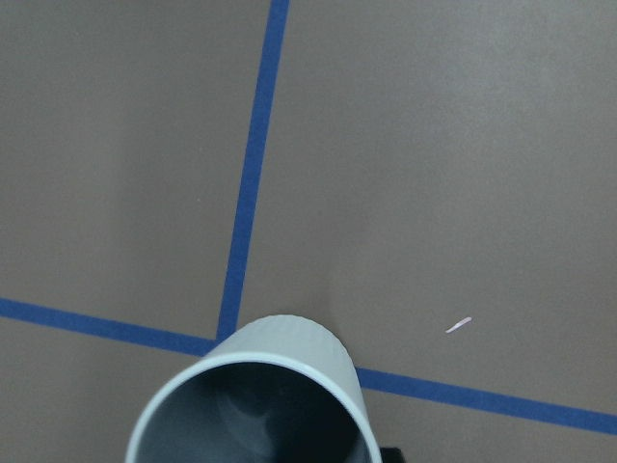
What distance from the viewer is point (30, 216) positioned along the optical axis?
241mm

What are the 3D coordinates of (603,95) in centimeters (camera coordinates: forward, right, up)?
(23.2, 15.4, 7.0)

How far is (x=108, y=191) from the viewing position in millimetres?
240

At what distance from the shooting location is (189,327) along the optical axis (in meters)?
0.24

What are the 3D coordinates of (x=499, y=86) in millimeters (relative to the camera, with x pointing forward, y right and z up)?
(234, 100, 76)

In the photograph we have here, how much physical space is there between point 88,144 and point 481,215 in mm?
214

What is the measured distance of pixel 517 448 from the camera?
22.9 cm

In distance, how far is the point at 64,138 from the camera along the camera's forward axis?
9.53 inches

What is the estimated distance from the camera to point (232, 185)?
238 mm

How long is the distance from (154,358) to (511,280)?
0.19 meters

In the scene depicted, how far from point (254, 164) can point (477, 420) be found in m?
0.18

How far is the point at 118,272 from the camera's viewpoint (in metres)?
0.24

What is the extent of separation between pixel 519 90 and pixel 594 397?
16.4 cm

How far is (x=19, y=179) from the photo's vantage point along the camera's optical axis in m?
0.24

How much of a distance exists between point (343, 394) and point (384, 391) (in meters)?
0.09

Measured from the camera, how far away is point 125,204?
0.24 m

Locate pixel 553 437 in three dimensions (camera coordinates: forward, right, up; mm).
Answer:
(228, 126, -107)

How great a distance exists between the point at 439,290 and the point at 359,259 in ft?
0.15
